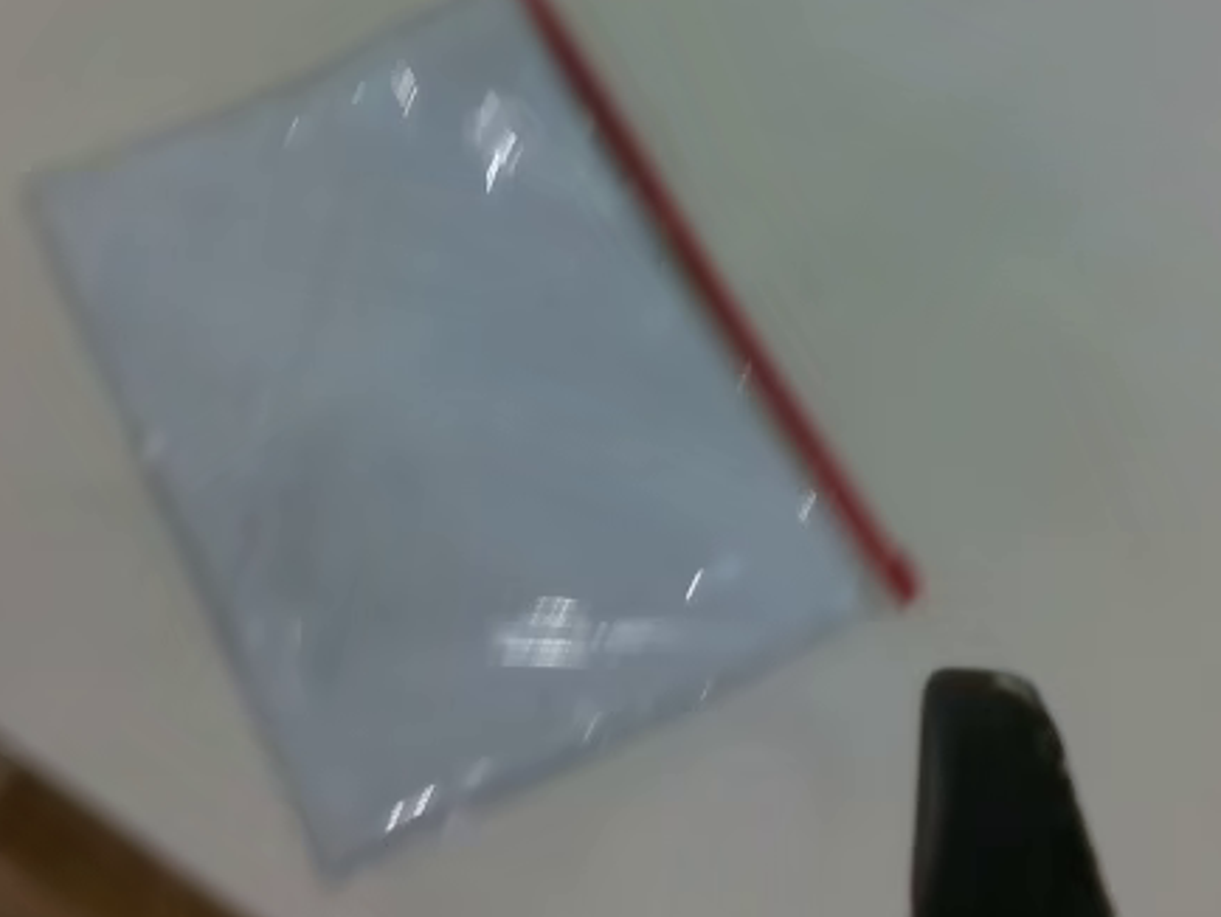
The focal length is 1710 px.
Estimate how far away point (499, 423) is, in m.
0.659
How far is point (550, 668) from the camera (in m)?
0.614
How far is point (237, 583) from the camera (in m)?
0.626
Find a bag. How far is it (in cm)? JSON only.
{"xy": [434, 423], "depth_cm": 65.8}
